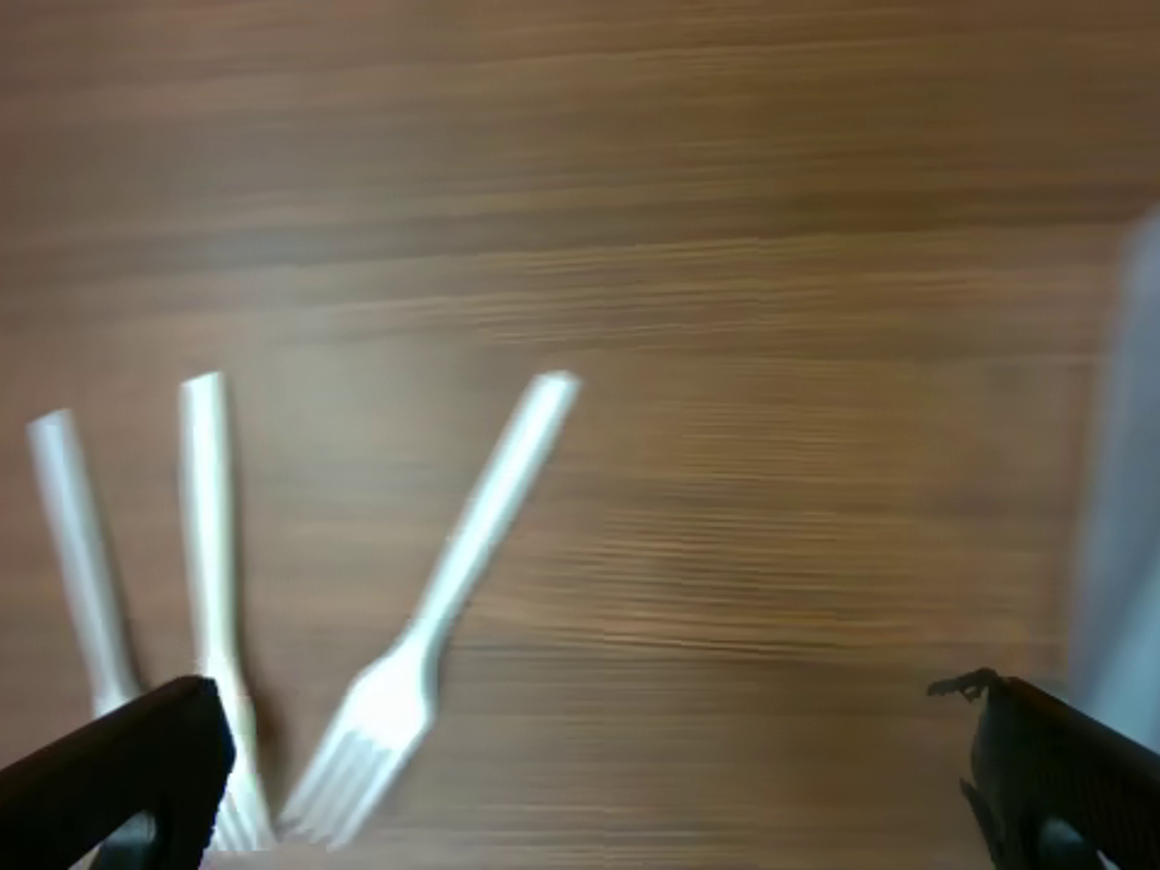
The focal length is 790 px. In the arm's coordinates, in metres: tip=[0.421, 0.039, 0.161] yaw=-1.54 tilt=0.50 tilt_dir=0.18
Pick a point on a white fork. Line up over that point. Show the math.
White fork: pixel (380, 723)
Going straight down, the gripper lands at: (644, 557)
Offset right in the image ≈ -0.091 m
Offset up in the image ≈ -0.059 m
Image right, in the arm's axes = (cos(yaw), sin(yaw)) = (cos(-1.54), sin(-1.54)) = (0.031, -1.000)
Image up, in the arm's axes = (-sin(yaw), cos(yaw)) = (1.000, 0.031)
Move = offset right × image right + offset up × image up = -0.091 × (0.031, -1.000) + (-0.059) × (1.000, 0.031) = (-0.062, 0.089) m
Target = tip + move = (0.421, 0.039) + (-0.062, 0.089) = (0.359, 0.128) m
Distance to move = √((-0.062)² + 0.089²) = 0.108 m
Lined up to begin with (within 0.02 m)? 0.108 ≥ 0.02, so no
